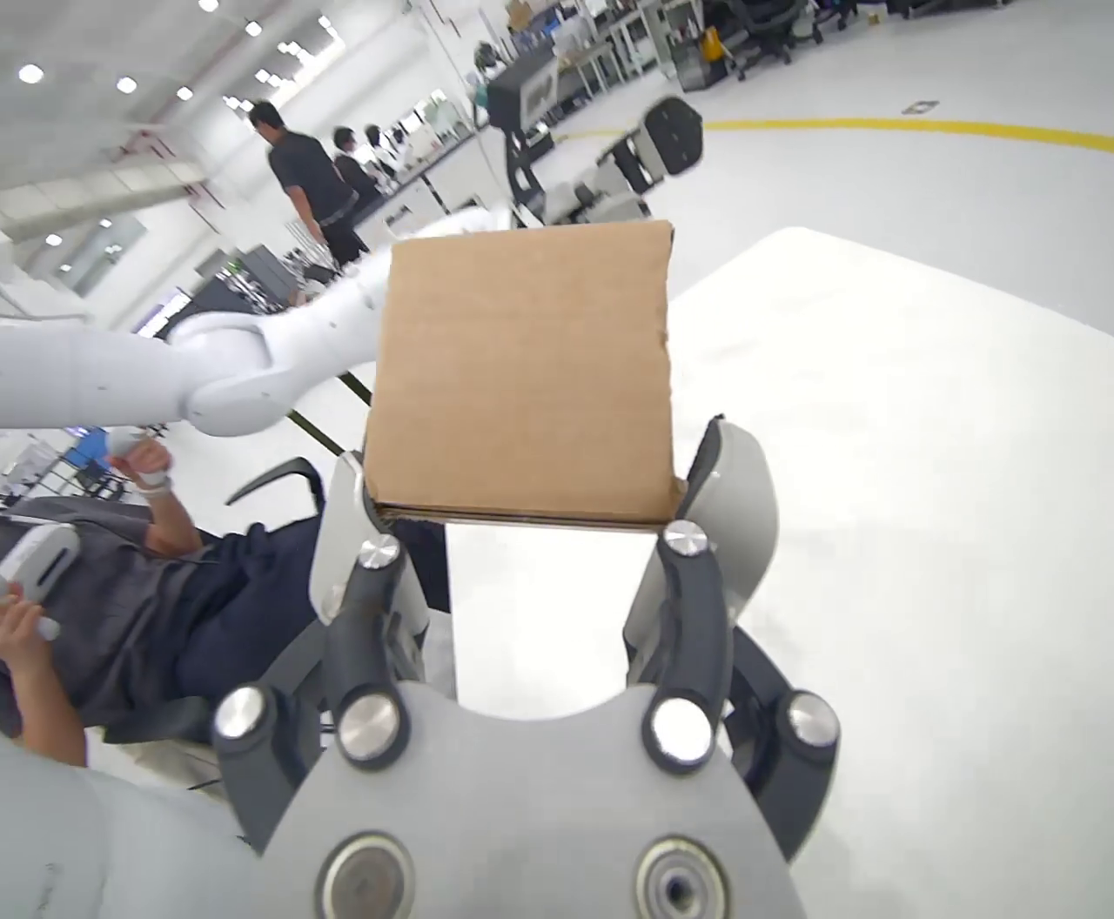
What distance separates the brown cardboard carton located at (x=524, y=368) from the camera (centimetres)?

Approx. 10.7 centimetres.

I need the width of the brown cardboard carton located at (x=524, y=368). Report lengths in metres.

Approx. 0.077 metres.

